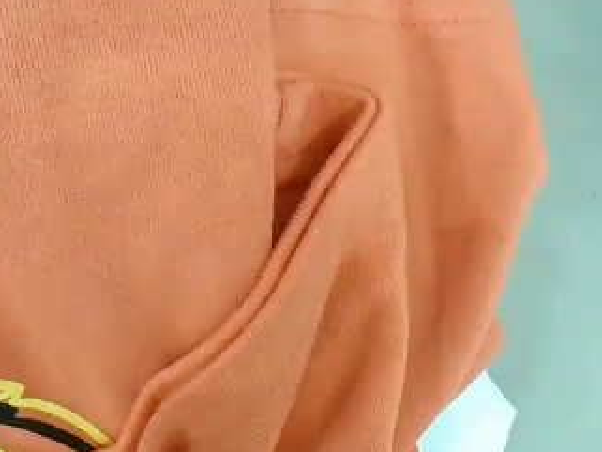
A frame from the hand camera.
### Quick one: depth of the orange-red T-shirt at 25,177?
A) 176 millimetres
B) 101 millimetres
B)

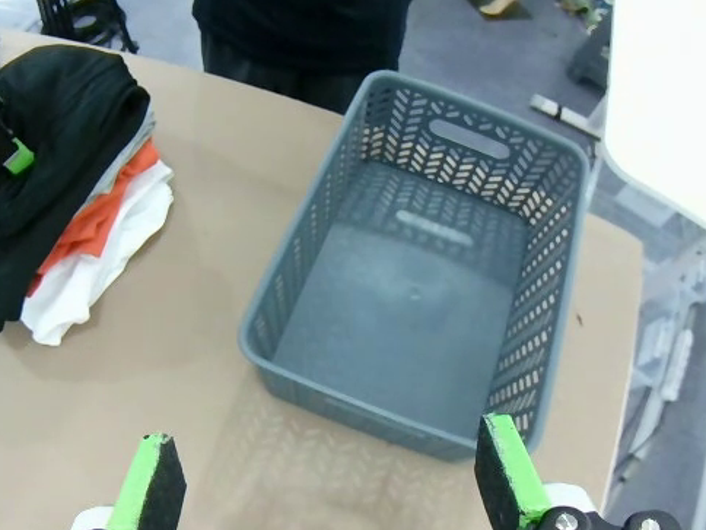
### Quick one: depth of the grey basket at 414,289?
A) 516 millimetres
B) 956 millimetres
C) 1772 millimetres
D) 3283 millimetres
A)

